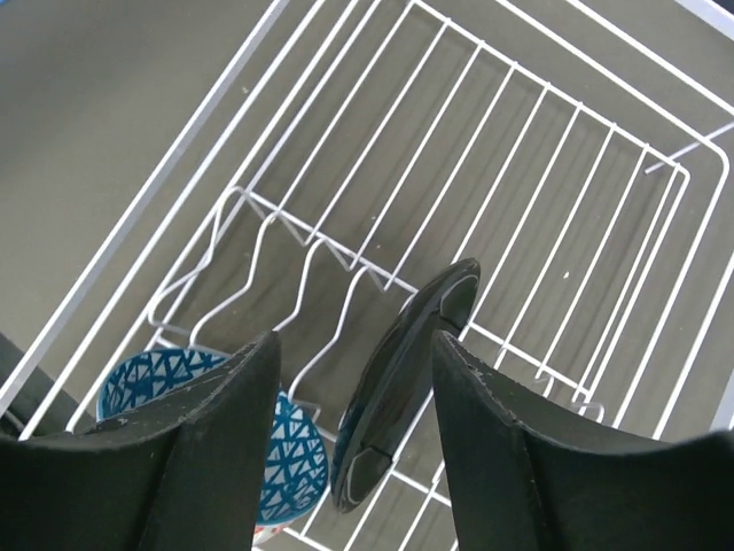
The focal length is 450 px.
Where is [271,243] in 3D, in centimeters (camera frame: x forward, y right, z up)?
(30.9, -6.6, 2.4)

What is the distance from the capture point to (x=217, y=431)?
0.083m

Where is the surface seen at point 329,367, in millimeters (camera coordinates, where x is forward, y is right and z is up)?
(307, -25, -60)

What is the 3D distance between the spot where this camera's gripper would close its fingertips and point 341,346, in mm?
163

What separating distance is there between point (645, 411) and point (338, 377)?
23.9 cm

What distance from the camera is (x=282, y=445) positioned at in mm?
254

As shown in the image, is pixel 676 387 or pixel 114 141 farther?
pixel 676 387

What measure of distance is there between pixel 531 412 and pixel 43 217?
32.6 cm

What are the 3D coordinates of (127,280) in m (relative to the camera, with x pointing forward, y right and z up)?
(0.291, -0.156, -0.001)

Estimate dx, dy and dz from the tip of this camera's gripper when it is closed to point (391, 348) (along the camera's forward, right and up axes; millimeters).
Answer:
(43, 14, -9)

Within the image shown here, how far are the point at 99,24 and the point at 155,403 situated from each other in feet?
1.086

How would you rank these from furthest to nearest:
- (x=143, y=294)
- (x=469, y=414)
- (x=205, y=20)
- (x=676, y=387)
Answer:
(x=676, y=387), (x=205, y=20), (x=143, y=294), (x=469, y=414)

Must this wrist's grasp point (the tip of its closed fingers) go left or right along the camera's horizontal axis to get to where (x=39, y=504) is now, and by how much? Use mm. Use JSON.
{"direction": "left", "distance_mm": 28}

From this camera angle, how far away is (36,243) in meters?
0.289

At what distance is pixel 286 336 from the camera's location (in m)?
0.304

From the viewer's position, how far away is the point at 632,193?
1.178ft

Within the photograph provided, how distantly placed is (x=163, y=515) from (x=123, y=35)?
35.0 centimetres

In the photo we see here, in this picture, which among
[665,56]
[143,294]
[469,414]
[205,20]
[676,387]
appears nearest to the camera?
[469,414]

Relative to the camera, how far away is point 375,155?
32.7cm

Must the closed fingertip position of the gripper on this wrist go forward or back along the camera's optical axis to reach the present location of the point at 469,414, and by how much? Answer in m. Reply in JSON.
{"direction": "back", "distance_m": 0.053}

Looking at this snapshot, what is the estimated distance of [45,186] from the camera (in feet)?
0.960

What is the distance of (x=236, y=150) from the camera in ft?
1.026

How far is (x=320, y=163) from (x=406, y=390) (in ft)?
0.583

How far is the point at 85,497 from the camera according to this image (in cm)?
4.9

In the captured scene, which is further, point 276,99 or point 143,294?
point 276,99

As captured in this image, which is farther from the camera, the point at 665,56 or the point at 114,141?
the point at 665,56

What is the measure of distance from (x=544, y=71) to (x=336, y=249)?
0.729ft
